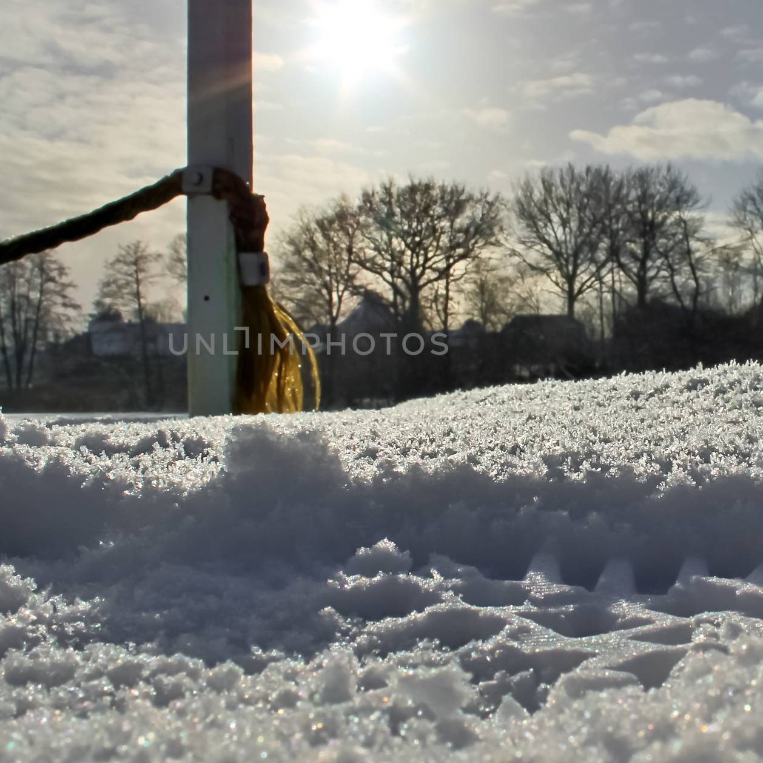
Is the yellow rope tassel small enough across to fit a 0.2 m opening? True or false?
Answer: True.
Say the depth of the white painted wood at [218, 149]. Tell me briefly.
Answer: The depth is 1.76 m.
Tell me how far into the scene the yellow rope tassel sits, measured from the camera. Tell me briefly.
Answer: Depth: 1.77 m.
